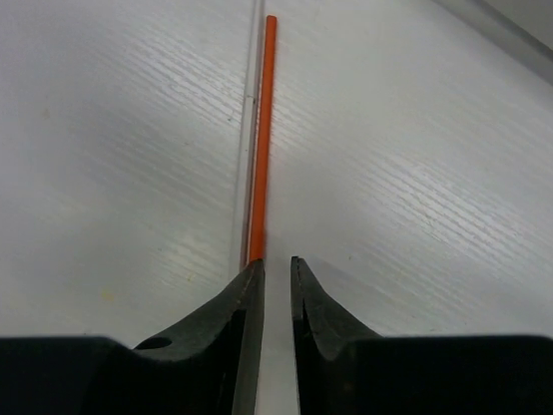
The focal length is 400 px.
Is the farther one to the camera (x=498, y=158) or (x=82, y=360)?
(x=498, y=158)

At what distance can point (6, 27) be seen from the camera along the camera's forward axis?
0.549ft

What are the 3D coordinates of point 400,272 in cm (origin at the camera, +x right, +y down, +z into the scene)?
(5.5, 2.9, 17.2)

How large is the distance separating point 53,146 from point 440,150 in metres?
0.166

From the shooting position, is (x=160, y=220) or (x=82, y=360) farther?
(x=160, y=220)

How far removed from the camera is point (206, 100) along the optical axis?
0.168 meters

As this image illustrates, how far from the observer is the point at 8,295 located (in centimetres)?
18.0

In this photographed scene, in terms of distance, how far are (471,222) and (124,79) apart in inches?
6.34

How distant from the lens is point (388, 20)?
0.161 meters

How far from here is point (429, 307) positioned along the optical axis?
0.570 feet

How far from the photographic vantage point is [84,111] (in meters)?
0.170

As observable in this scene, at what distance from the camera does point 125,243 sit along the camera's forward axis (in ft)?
0.576

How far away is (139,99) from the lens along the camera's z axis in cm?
16.9

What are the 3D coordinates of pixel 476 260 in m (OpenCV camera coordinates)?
(0.089, 0.024, 0.171)

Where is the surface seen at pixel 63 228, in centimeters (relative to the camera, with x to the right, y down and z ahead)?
(-9.4, 0.9, 17.6)

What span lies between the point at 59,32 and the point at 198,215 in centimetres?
9.5

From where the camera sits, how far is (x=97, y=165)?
0.172 meters

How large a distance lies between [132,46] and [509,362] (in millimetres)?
175

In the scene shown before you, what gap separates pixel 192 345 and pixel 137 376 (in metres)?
0.035

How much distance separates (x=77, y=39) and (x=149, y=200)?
72mm

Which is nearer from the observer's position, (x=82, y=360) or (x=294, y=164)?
(x=82, y=360)
